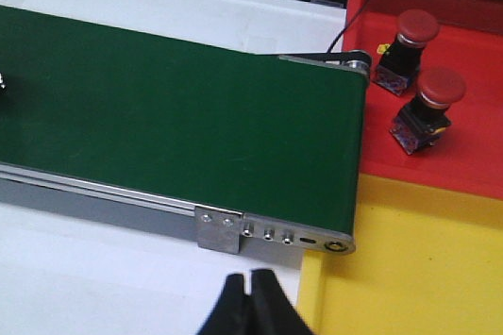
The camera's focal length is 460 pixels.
Operator: A horizontal line sweeps down the photo from the top edge. Which of the red button at (417, 25) or the metal bracket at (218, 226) does it touch first?
Robot: the red button
Operator: Which way should the camera pan to bring the yellow tray at (436, 310) to the middle of the frame: right or left?
Robot: right
Operator: Would the metal bracket have to shift right in the image to move horizontally toward the red button at (417, 25)?
Robot: yes
Operator: Which way, right or left in the camera's view, would the metal bracket move if kicked on the side turned away from the red button at (417, 25)?
Robot: right
Operator: To slide the red tray at (493, 154) to the nearest side edge of the photo, which way should it move, right or left?
Robot: right
